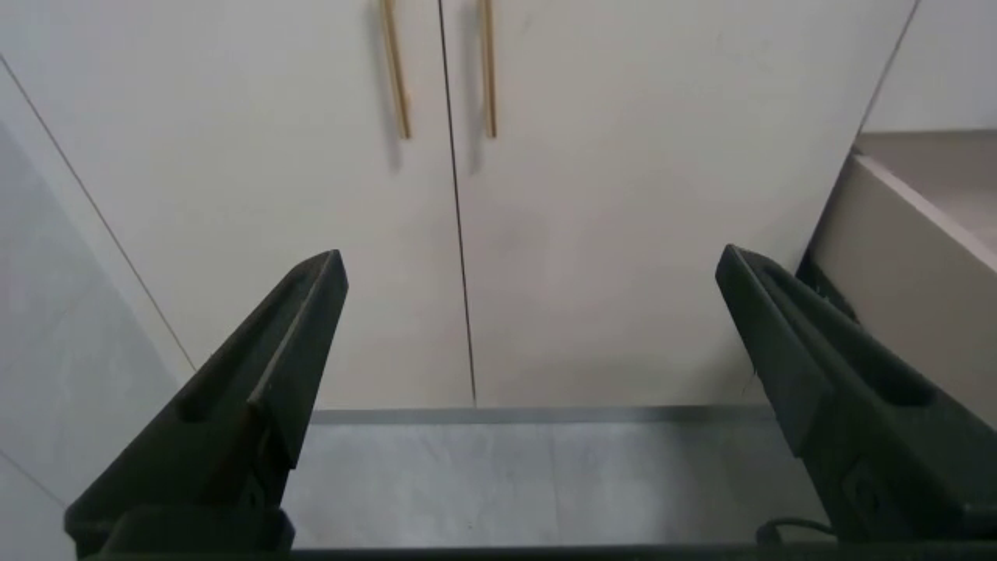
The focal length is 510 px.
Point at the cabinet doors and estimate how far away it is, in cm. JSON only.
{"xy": [625, 234], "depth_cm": 55.4}
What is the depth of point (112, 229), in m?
0.543
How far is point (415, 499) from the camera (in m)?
0.749
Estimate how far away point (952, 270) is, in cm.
39.9
